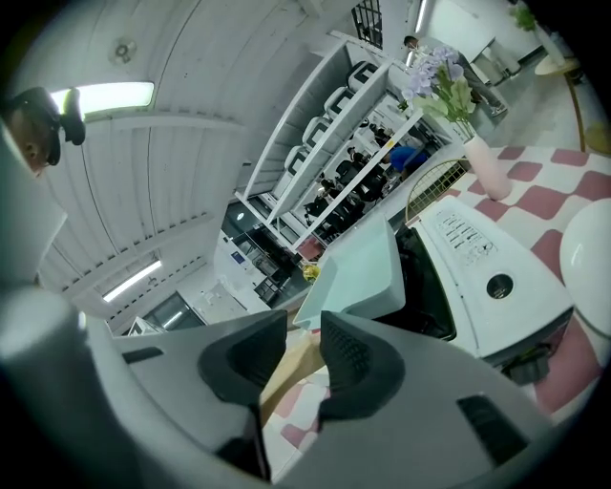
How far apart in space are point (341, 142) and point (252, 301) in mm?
3985

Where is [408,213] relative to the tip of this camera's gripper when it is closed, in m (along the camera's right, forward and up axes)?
(0.609, 0.624, 0.214)

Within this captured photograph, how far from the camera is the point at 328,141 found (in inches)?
42.93

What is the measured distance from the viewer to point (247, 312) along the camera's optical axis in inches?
130.52

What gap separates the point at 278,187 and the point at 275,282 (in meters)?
3.468

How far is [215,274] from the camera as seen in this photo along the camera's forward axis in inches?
143.50

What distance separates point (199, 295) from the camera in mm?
2998

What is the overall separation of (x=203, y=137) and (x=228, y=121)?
0.391 m

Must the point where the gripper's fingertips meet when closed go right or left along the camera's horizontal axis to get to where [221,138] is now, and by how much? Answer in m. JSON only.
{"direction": "left", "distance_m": 1.210}

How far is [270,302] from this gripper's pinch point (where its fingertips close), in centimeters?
438.7

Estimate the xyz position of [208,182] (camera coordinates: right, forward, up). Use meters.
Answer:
(-1.679, 2.158, 1.019)

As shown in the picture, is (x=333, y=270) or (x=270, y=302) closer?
(x=333, y=270)

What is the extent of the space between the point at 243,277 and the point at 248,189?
10.798 ft

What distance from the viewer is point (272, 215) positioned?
61.32 inches

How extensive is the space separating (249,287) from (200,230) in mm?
2069

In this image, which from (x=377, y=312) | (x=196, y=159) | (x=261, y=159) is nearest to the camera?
(x=377, y=312)

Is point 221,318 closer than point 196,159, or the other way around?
point 196,159

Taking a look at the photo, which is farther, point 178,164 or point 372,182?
point 372,182

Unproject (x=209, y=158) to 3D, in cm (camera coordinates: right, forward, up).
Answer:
(-144.3, 178.4, 126.2)

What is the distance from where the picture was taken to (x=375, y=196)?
2224mm

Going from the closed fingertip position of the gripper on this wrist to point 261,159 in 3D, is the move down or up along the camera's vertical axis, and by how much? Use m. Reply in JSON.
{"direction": "up", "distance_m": 0.870}

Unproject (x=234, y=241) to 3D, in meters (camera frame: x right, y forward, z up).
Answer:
(-2.606, 5.052, 0.000)

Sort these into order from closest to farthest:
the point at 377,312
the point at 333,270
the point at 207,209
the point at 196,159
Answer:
the point at 377,312
the point at 333,270
the point at 196,159
the point at 207,209

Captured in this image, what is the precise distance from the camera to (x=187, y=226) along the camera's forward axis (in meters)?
2.301

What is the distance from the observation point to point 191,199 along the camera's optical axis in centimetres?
207.5

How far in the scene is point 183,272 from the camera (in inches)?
123.66

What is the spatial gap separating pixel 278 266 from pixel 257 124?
4.464 m
